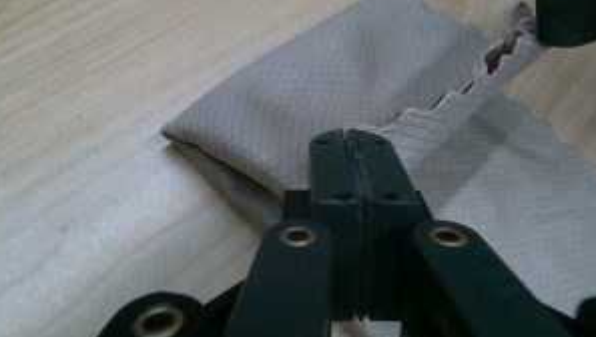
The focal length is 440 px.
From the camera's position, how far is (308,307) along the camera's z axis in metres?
0.06

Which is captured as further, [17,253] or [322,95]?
[322,95]

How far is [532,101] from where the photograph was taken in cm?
19.5

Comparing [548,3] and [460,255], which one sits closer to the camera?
[460,255]

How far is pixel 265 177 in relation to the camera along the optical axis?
0.12m

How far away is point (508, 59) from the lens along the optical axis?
0.13 meters

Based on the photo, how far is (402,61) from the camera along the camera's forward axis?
17.5 cm

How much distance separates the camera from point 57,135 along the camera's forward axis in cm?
14.2

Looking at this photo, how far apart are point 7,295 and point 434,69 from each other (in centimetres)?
16.2

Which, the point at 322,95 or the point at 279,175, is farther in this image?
the point at 322,95

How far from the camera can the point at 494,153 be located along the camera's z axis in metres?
0.17

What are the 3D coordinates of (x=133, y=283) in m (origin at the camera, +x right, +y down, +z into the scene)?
(-0.047, 0.033, 0.128)

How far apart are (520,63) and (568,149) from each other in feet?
0.22

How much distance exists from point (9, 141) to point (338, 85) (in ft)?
0.37

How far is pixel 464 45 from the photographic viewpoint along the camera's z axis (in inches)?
7.27

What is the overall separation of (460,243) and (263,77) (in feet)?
0.35

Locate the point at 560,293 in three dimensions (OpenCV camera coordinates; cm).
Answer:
(9.0, 4.3, 14.9)

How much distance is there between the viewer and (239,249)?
13.9 cm

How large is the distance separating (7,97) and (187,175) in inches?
2.59

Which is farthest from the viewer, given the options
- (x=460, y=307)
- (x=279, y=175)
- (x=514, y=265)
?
(x=514, y=265)

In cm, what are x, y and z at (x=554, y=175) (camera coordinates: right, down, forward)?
(10.4, 0.3, 17.5)

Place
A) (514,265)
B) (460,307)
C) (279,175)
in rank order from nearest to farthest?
(460,307), (279,175), (514,265)
